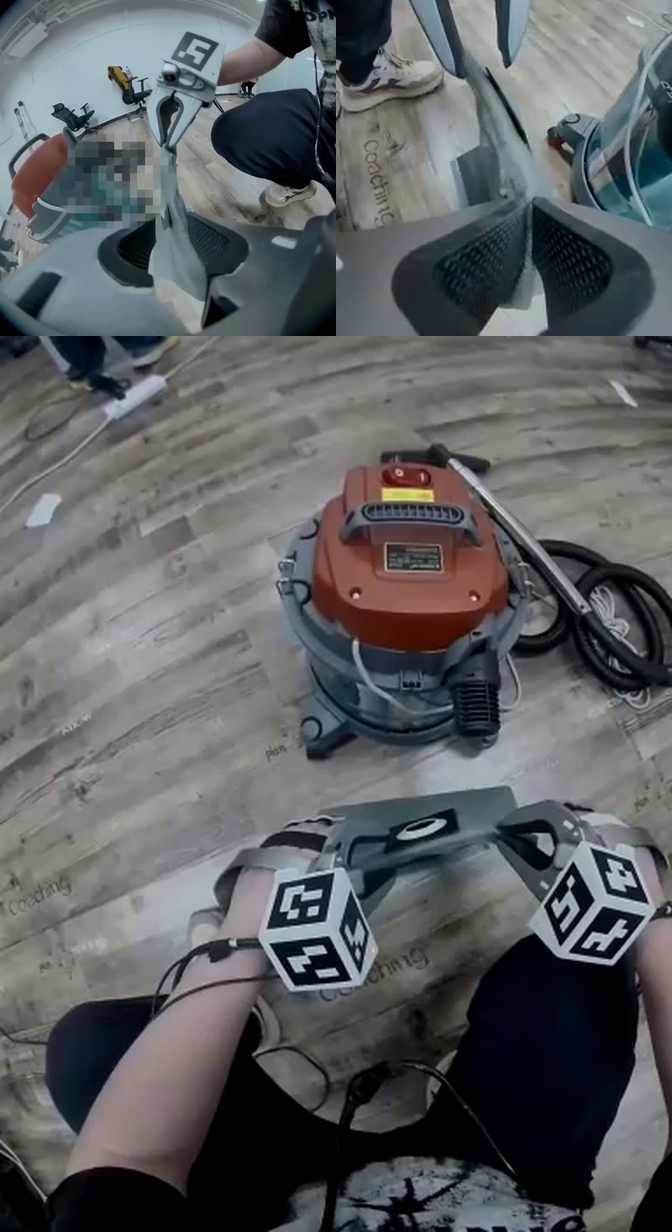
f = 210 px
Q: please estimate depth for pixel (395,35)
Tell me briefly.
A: 26.2 in or so.
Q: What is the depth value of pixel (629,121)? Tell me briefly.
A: It's roughly 9.5 in from the lens.
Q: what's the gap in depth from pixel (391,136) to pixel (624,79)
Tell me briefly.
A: By about 7.8 in.
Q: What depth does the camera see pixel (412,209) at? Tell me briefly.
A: About 17.7 in from the camera.
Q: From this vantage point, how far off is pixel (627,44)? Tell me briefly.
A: It's roughly 33.2 in from the lens.
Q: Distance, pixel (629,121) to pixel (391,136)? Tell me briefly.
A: About 20.4 in, straight-line.
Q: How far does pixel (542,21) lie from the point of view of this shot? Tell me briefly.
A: Estimated at 32.4 in.
